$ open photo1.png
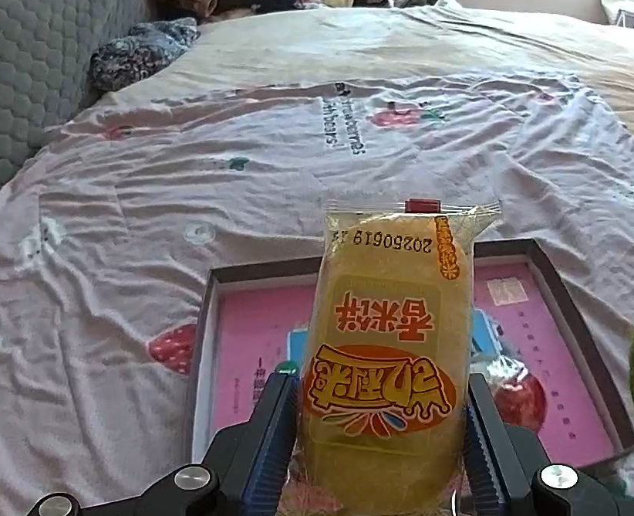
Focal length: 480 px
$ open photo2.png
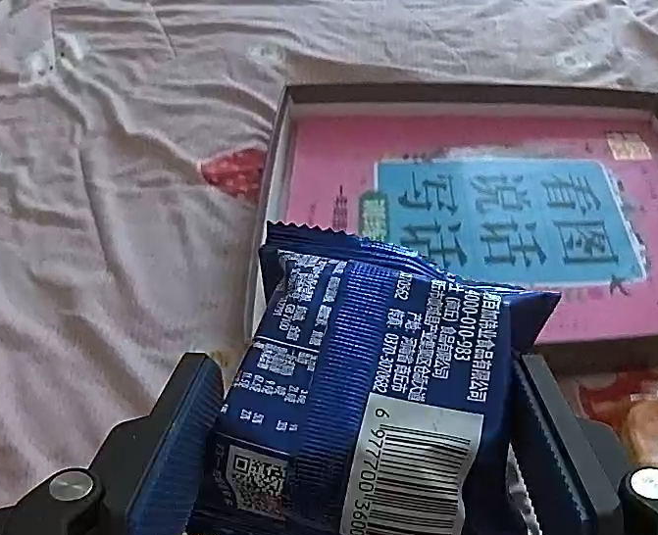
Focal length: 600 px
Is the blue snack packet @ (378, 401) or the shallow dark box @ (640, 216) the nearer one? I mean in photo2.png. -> the blue snack packet
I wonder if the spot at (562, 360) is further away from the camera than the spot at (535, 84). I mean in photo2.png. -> no
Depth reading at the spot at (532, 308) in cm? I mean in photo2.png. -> approx. 12.2cm
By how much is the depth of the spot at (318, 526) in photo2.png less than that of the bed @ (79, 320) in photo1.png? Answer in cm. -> 32.4cm
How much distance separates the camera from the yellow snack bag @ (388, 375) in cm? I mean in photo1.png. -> approx. 10.5cm
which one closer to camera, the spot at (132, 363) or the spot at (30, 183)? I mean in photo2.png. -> the spot at (132, 363)
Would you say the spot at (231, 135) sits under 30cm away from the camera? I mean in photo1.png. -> no
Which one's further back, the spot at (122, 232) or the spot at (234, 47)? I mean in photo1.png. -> the spot at (234, 47)
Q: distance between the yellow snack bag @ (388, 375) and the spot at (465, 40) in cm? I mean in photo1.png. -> approx. 116.6cm
